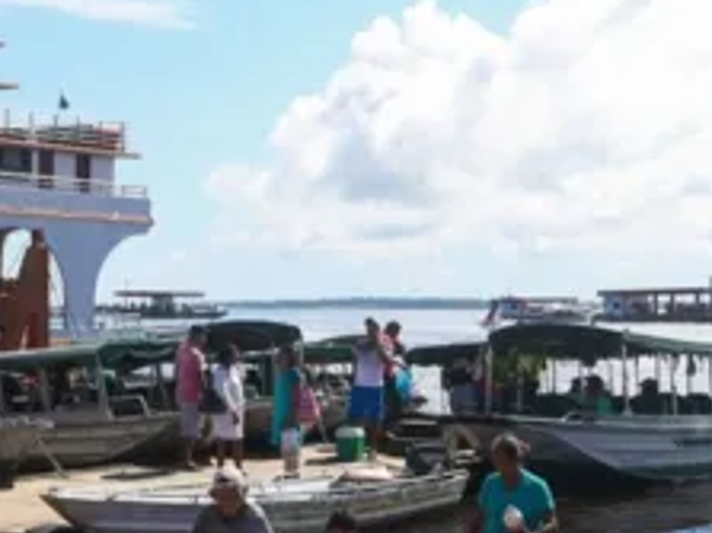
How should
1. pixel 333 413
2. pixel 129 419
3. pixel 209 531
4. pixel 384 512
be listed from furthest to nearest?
pixel 333 413 → pixel 129 419 → pixel 384 512 → pixel 209 531

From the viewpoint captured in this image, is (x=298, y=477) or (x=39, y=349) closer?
(x=298, y=477)

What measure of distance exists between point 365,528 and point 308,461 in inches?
131

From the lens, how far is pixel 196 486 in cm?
1976

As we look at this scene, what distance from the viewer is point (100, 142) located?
3895cm

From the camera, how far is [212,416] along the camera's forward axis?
22706mm

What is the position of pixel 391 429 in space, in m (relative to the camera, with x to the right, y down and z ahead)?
(0.61, 2.83, 27.15)

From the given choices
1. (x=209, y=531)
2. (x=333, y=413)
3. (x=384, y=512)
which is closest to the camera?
(x=209, y=531)

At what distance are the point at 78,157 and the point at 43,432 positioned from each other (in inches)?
633

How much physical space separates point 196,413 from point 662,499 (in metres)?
8.41

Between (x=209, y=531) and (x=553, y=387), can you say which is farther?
(x=553, y=387)

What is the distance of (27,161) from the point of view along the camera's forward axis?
37.3 meters

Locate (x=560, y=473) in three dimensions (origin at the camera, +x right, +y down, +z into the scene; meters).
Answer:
(3.43, 3.48, 26.16)

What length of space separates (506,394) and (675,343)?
3224mm

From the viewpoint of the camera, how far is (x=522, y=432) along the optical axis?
80.5ft

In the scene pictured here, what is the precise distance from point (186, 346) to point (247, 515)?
12.8 metres

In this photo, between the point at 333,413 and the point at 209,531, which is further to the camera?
the point at 333,413

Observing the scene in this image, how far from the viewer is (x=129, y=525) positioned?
57.8 feet

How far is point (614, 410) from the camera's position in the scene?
1064 inches

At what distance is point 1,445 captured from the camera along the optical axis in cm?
2209

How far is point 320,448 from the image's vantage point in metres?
26.4

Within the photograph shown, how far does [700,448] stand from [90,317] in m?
16.6

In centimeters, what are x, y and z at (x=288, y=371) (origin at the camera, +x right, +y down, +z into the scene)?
(-96, 151, 2243)
